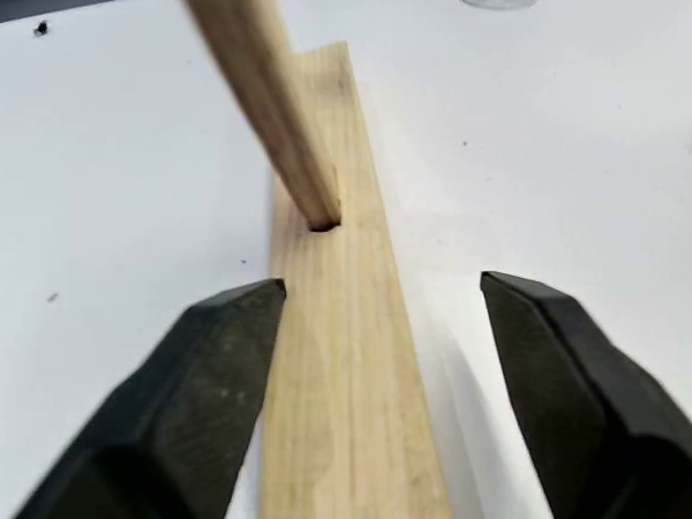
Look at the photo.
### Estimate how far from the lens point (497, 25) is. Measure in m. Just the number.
0.27

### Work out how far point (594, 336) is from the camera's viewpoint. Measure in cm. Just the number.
6

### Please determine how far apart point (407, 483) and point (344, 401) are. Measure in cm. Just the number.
2

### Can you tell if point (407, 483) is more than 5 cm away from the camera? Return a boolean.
true

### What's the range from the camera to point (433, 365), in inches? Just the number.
4

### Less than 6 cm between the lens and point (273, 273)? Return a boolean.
false

